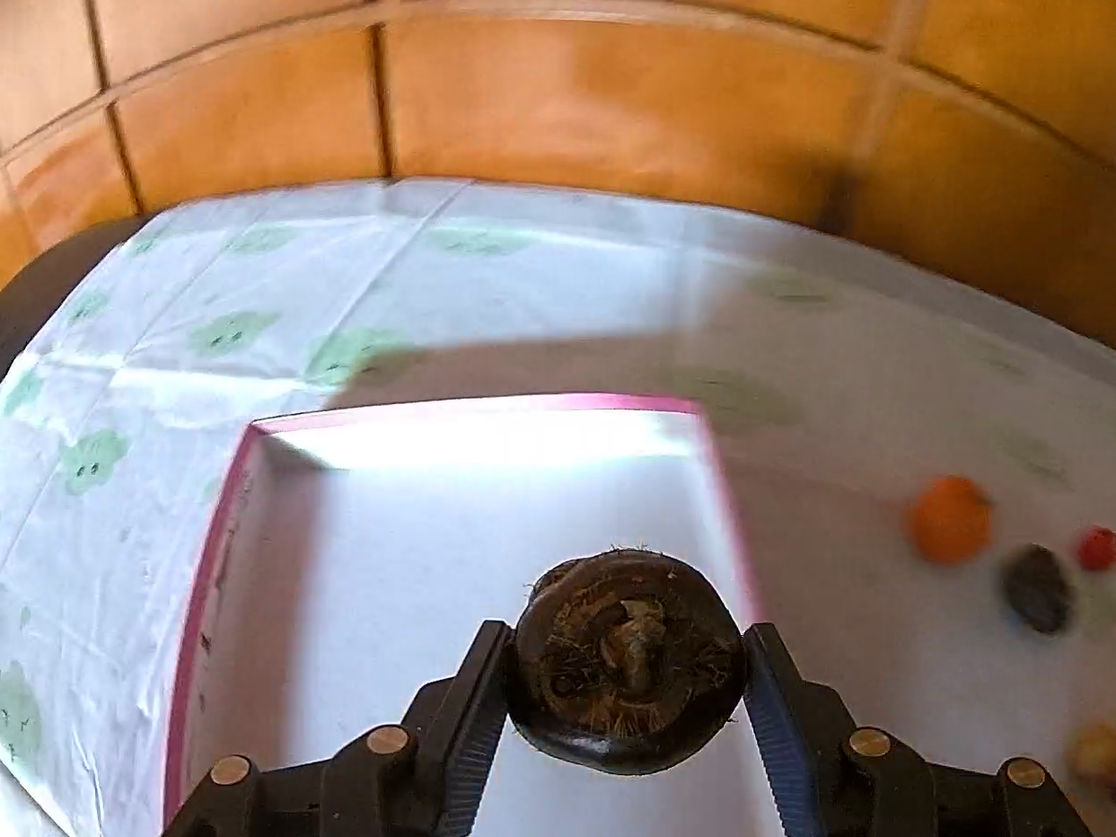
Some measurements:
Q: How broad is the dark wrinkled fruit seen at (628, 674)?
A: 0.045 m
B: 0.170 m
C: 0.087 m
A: A
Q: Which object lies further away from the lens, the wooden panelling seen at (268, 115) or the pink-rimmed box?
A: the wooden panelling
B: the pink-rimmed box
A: A
